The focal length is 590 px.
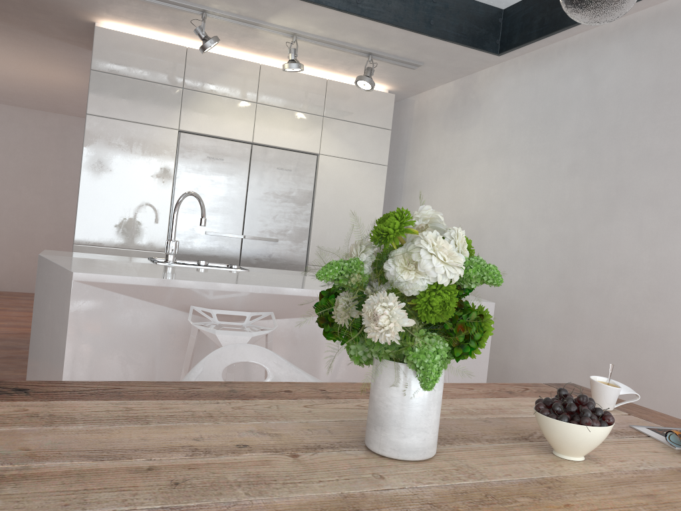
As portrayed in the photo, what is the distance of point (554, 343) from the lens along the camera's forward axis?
349 centimetres

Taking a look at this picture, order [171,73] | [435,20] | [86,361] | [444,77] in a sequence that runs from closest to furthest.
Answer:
1. [86,361]
2. [435,20]
3. [171,73]
4. [444,77]

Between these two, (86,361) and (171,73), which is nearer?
(86,361)

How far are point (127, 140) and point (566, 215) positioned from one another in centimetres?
303

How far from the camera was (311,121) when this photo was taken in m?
4.79

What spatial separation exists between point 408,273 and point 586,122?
289 cm

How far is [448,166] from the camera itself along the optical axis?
4685 mm

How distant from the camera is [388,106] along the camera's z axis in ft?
16.6

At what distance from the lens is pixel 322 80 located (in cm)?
481

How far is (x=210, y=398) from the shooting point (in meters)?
1.28

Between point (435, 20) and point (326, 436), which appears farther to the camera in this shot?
point (435, 20)

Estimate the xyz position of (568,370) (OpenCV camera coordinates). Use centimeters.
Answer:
(130, 66, 336)

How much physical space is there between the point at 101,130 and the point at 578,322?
11.1ft

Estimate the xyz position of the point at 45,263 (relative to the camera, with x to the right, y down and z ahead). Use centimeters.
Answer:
(-134, 4, 269)

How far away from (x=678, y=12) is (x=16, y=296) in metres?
7.75

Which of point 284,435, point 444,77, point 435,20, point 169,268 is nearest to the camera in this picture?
point 284,435

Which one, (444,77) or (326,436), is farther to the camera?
(444,77)

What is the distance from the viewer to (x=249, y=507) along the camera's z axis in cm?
78

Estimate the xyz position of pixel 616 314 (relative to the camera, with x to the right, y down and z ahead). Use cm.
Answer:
(145, 31, 310)

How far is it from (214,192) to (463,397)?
3.36m

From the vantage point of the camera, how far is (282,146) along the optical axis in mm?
4707

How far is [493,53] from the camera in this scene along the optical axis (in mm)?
3998

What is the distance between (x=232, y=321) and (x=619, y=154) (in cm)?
222
